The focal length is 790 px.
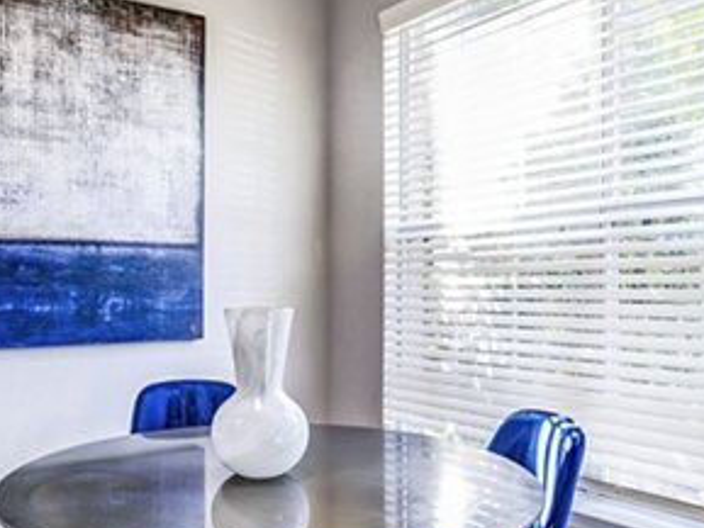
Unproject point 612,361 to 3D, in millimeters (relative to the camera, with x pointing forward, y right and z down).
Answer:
(2421, 776, 298)

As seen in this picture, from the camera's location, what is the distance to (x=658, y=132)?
236 centimetres

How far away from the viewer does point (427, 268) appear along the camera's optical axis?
3164 mm

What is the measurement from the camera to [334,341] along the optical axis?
11.8 feet

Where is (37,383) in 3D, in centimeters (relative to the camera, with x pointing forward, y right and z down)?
(274, -113, 43)

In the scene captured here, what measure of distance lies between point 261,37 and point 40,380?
5.58 feet

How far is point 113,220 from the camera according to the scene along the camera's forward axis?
2.90 meters

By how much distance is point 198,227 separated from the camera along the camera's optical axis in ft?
10.3

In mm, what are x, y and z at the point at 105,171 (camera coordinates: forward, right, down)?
(2897, -904, -336)

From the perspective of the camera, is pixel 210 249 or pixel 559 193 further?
pixel 210 249

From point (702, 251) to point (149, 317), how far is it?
6.16 feet

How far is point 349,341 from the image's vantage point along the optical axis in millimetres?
3519

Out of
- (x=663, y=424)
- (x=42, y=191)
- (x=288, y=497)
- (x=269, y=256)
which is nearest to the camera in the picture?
(x=288, y=497)

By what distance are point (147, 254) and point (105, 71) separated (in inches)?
26.6

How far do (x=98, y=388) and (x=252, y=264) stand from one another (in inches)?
33.1

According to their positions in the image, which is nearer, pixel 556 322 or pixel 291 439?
pixel 291 439

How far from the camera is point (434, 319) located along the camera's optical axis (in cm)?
311

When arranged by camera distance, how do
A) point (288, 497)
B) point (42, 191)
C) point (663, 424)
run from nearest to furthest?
point (288, 497) → point (663, 424) → point (42, 191)

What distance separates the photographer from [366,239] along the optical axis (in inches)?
136

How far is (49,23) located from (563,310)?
201cm

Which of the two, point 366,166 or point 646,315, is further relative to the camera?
point 366,166

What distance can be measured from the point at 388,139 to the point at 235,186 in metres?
0.66

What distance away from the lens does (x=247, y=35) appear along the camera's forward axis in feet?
11.1
